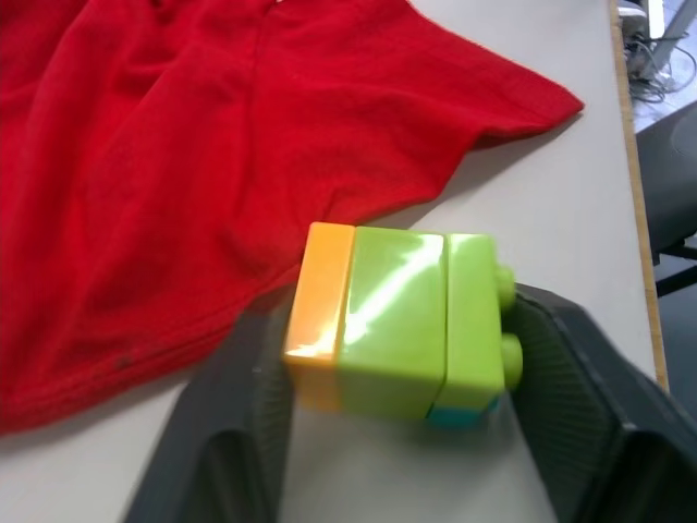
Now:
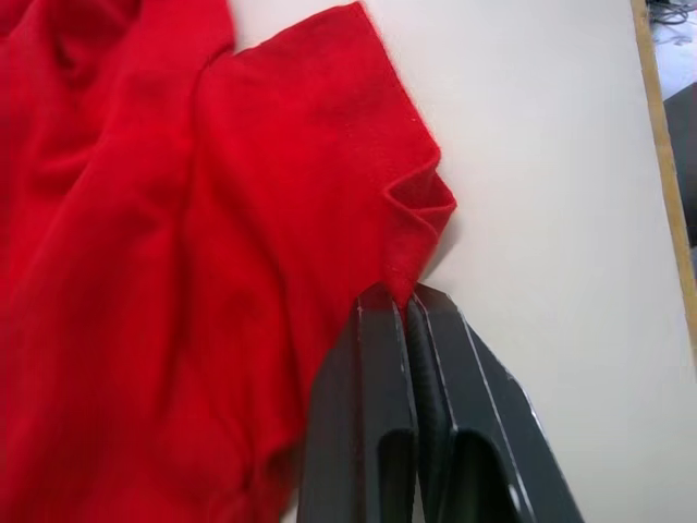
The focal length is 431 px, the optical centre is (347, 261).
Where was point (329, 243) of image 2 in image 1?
[412, 159]
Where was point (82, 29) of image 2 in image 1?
out of view
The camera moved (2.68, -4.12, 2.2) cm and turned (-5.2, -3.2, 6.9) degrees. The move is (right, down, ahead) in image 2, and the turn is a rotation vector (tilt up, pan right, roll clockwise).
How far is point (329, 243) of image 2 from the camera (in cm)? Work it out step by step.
In image 1: (412, 159)
Lens distortion: small
Corrected for the turn = (412, 159) rotated by (5.2, 3.2, -6.9) degrees = (423, 107)
Parallax in y = 107 − 243 = -136 px
Pixels from centre = 107 − 261 = -154 px
Depth = (focal length × move down − pixels from centre × move ahead) / parallax = (431 × (-4.12) − (-154) × 2.2) / (-136) = (-1775.72 − (-338.8)) / (-136) = -1436.92 / (-136) = 10.6 cm
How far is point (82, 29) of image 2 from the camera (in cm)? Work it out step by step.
In image 1: out of view, so can't triangulate
Estimated depth ≈ 16.2 cm
